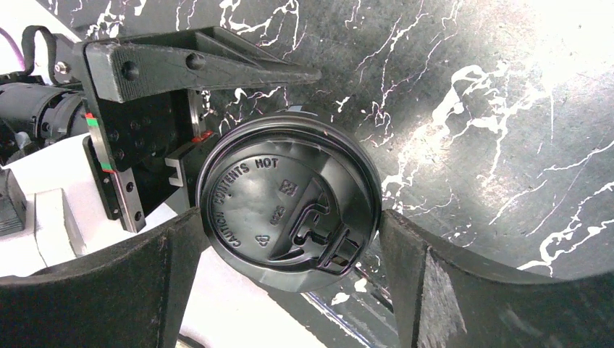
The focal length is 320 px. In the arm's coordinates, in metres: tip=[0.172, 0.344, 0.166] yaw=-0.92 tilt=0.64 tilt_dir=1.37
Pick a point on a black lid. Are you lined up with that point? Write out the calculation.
Black lid: pixel (288, 193)
Going straight down, the gripper lands at: (291, 214)
Gap right in the picture ≈ 0.003 m
Gap up in the picture ≈ 0.014 m
Picture right, in the arm's axes = (cos(yaw), sin(yaw)) = (cos(-0.92), sin(-0.92)) = (0.606, -0.796)
Picture up, in the arm's axes = (-sin(yaw), cos(yaw)) = (0.796, 0.606)
Move = gap right × picture right + gap up × picture up = 0.003 × (0.606, -0.796) + 0.014 × (0.796, 0.606) = (0.013, 0.006) m
New position = tip + move = (0.172, 0.344) + (0.013, 0.006) = (0.185, 0.350) m
Distance to move = √(0.013² + 0.006²) = 0.014 m
Lined up (within 0.02 m)? 0.014 < 0.02, so yes
